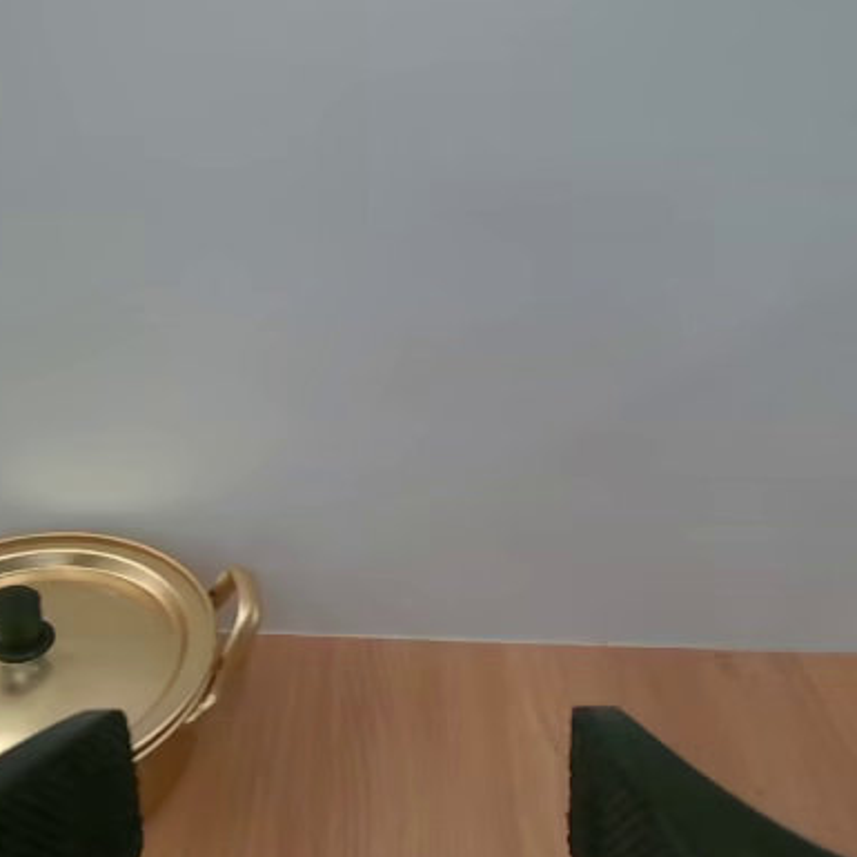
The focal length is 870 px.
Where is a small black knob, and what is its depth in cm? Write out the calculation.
Pixel: (21, 637)
Opposite edges: (13, 586), (25, 660)
Size in pixels = sqrt((25 - 13)^2 + (660 - 586)^2) = 75 px
True size ≈ 3.4 cm
Depth = focal length * true size / size in pixels = 870 * 3.4 / 75 = 39.4 cm
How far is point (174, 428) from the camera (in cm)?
43.2
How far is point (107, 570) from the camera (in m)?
0.446
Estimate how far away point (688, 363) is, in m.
0.418
